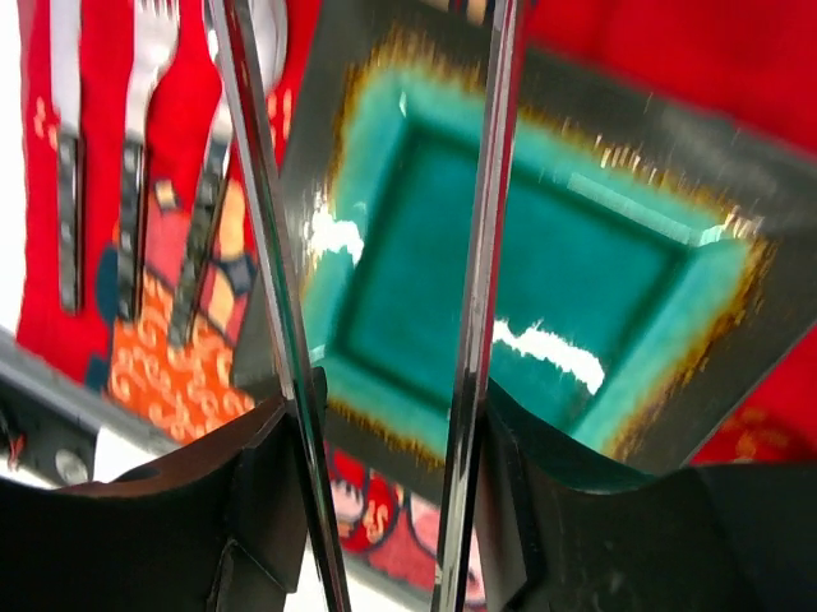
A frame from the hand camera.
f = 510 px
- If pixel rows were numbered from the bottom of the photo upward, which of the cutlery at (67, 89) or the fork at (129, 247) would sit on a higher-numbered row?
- The cutlery
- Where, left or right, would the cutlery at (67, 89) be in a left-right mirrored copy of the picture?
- Right
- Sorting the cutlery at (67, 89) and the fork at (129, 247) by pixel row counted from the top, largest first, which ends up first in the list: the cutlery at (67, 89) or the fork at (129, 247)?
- The fork
